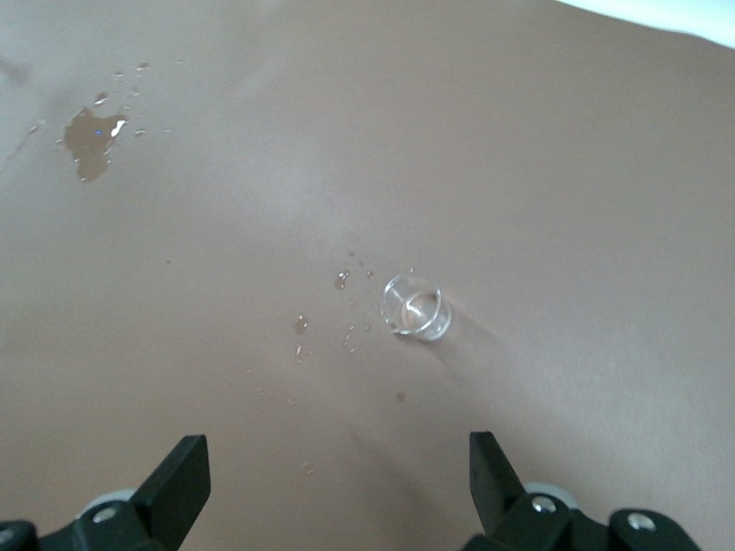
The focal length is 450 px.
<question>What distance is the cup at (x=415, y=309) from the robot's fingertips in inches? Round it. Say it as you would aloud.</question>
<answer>ten inches</answer>
